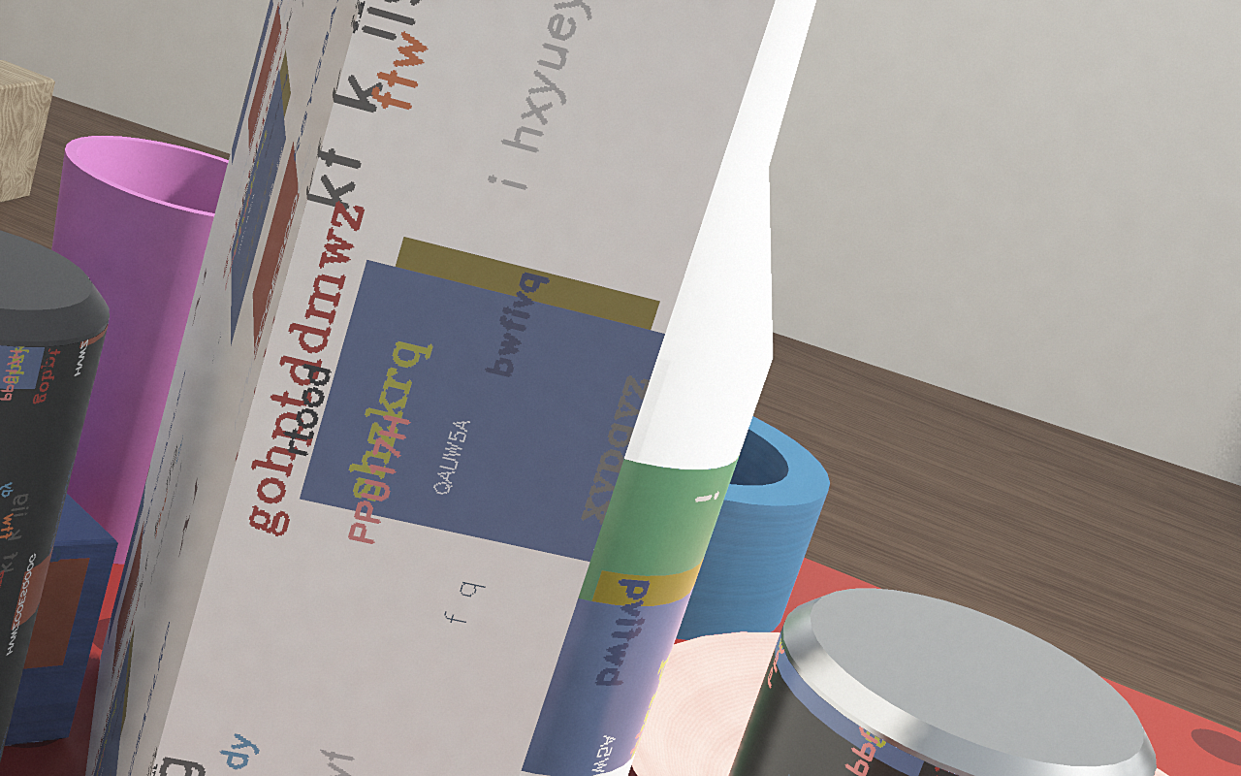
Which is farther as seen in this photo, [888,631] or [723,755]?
[723,755]

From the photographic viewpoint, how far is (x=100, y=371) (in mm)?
558

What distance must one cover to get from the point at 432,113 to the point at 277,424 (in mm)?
51

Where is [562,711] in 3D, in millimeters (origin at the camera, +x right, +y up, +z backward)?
(-12, -70, -453)

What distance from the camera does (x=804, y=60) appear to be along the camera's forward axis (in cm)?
393.9

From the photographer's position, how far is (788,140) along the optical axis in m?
3.982

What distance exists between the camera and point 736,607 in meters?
0.656

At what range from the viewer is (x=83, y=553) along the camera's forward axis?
0.469 meters

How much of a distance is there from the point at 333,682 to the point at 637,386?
0.065 meters

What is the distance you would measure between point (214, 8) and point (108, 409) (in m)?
3.591

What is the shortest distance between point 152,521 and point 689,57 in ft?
0.682

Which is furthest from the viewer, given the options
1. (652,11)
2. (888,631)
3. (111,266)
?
(111,266)

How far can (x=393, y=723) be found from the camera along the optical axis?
1.060ft

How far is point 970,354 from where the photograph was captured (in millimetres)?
4061

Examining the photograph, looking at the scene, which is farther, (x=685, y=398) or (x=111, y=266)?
(x=111, y=266)

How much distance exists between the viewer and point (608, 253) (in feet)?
0.992

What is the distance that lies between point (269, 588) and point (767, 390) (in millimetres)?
3395

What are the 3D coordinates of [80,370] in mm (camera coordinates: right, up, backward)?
(-94, 3, -365)

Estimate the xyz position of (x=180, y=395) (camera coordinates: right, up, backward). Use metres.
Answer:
(-0.096, -0.002, -0.461)

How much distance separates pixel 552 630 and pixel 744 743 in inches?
3.65

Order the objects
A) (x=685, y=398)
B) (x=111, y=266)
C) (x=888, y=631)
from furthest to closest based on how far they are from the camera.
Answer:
(x=111, y=266), (x=685, y=398), (x=888, y=631)

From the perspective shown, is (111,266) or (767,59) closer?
(767,59)

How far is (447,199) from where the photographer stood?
0.970 feet
